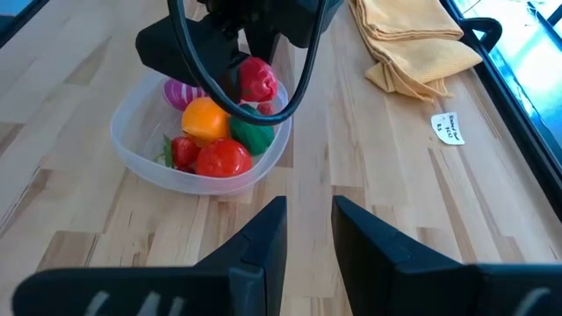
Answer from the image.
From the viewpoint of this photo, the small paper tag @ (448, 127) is 400mm away.
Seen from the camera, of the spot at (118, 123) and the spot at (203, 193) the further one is the spot at (118, 123).
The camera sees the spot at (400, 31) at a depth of 506mm.
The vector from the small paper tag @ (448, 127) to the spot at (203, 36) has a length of 357mm.
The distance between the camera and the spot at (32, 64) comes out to 367mm.
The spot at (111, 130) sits 300mm from the camera.
